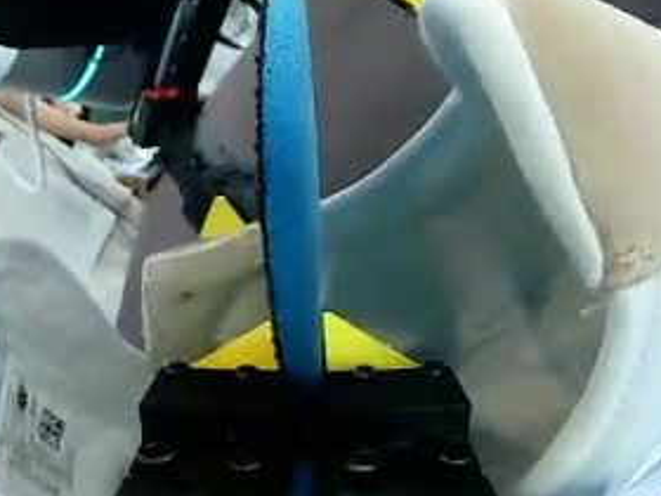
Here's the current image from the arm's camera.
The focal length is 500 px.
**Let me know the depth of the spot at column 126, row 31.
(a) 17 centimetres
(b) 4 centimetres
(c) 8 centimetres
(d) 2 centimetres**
a

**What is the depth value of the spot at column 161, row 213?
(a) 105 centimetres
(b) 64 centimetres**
b

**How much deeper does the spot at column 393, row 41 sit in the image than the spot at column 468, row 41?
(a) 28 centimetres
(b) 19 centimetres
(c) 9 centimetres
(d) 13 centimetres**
a

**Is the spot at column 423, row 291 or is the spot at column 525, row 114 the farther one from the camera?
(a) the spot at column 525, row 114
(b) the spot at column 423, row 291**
b

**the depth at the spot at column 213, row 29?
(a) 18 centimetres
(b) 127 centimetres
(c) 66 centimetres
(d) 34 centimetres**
a

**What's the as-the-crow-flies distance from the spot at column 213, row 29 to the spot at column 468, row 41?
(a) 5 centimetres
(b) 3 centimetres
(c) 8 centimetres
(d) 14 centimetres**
d

